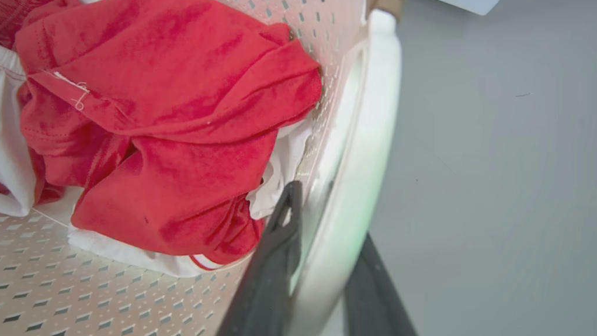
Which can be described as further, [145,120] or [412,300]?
[412,300]

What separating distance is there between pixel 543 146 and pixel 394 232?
0.213 meters

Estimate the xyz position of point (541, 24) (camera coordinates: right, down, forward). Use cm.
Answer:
(30.9, -18.2, 34.4)

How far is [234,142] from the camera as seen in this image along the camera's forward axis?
0.655ft

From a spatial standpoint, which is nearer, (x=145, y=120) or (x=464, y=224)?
(x=145, y=120)

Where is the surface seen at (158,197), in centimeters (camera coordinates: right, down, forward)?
(-9.2, 2.0, 19.1)

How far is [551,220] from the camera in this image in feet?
1.073

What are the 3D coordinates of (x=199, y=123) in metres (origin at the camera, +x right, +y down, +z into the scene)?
(-0.065, -0.029, 0.191)

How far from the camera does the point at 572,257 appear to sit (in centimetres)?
32.0

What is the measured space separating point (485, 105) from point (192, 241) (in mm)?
363

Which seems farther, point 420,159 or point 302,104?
point 420,159

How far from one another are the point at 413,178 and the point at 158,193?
0.284m

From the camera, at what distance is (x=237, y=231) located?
20.9cm

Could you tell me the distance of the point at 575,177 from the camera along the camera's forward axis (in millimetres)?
327

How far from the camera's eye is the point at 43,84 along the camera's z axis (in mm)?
201

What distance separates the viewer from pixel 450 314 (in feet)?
1.079

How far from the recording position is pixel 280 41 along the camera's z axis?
0.689 ft

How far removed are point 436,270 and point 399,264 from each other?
4.5 cm

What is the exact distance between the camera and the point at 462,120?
0.350m

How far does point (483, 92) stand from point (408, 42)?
0.372ft

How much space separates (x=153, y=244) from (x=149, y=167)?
0.052m
